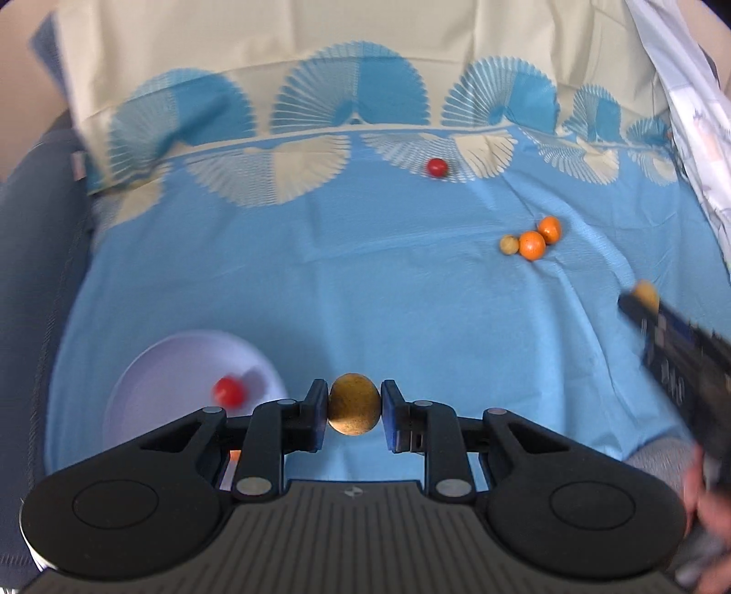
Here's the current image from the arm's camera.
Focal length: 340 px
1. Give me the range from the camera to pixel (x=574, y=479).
2.2 in or so.
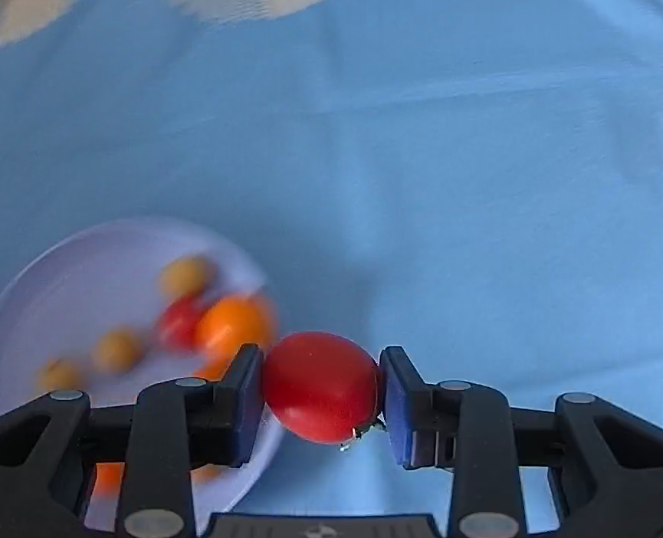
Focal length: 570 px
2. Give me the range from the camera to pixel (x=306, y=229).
14.3 in or so.
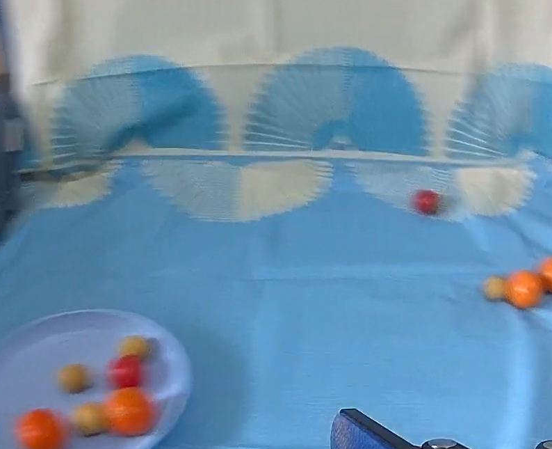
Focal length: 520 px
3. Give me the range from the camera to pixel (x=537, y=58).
27.5 in or so.
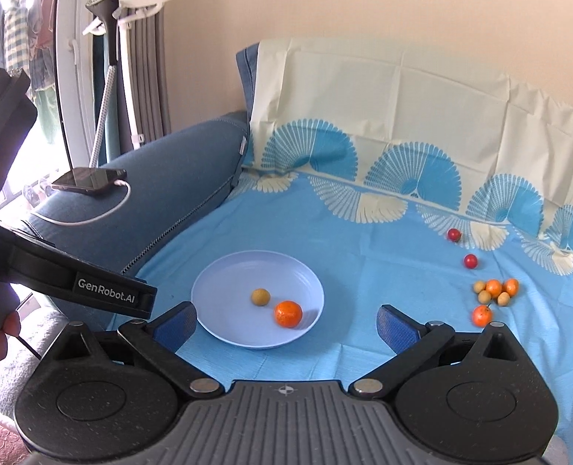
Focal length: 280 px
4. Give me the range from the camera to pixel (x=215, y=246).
21.1 in or so.
